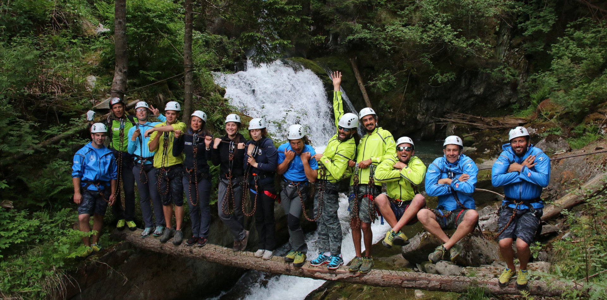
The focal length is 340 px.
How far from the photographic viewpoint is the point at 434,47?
16203 millimetres

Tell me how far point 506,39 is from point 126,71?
17294 millimetres

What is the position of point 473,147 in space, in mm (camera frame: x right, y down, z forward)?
(6897, -83, 13797)

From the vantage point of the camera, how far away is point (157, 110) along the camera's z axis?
6.08 metres

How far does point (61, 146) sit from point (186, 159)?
263 centimetres

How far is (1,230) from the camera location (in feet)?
16.1

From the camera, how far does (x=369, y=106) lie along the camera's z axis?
17047 mm

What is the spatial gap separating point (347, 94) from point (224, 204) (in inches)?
507

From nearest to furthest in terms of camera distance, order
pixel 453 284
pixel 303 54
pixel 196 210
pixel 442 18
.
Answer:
pixel 453 284 → pixel 196 210 → pixel 442 18 → pixel 303 54

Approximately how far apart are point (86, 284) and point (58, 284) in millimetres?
528

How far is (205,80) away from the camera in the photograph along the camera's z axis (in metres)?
9.38

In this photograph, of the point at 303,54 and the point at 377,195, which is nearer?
the point at 377,195

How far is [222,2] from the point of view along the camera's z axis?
9.27 m

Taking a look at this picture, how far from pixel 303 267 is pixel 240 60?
40.3 ft

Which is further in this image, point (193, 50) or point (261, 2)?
point (193, 50)

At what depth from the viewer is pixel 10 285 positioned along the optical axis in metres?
4.30

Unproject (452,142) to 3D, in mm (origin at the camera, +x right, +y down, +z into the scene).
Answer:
(2046, -102, 4676)

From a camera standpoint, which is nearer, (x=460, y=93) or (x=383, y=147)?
(x=383, y=147)

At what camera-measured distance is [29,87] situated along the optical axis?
260 inches

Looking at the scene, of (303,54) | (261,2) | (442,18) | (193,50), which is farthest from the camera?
(303,54)

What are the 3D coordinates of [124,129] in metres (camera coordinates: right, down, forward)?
(-3.06, -0.36, 5.82)

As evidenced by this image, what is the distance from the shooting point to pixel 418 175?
14.6 feet

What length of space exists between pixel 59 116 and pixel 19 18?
274 cm
